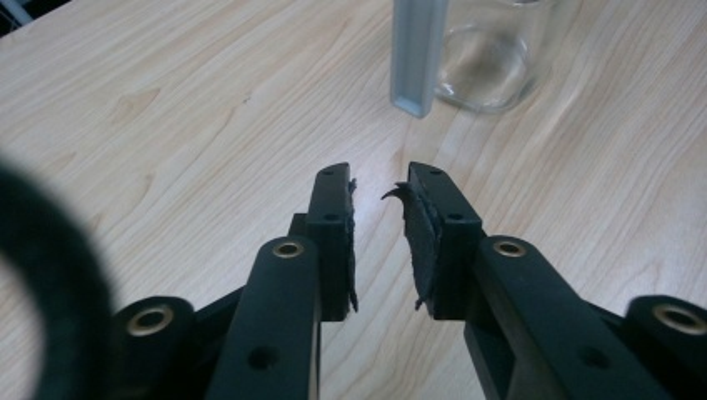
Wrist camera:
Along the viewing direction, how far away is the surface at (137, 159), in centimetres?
It's 21.6 centimetres away.

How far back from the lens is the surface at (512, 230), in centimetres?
Looks like 16.8 centimetres.

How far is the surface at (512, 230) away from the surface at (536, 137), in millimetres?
61 millimetres

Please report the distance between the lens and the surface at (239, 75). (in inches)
About 9.8 inches.

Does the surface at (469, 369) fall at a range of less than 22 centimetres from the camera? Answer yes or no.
yes

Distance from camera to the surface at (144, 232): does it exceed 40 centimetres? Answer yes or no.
no

